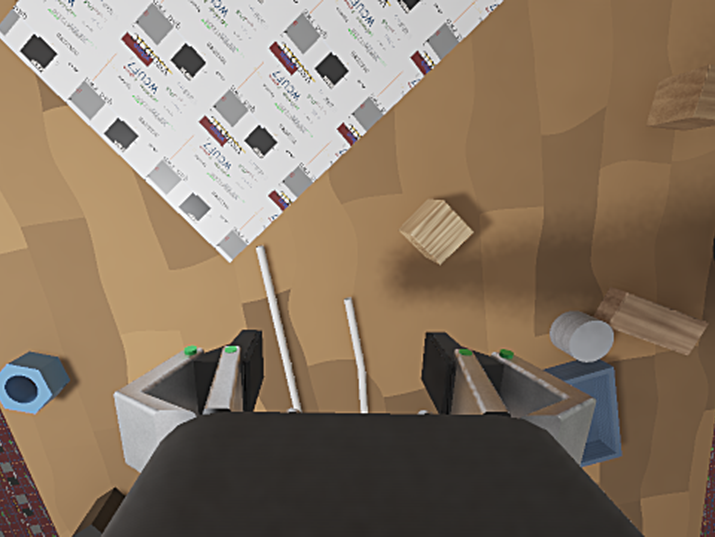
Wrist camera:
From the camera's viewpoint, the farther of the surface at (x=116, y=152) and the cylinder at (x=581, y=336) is the cylinder at (x=581, y=336).
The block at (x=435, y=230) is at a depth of 23.2 cm.
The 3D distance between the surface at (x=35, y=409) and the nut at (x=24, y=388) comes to 2.3 cm.
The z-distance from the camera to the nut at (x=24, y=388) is 22.9 cm.
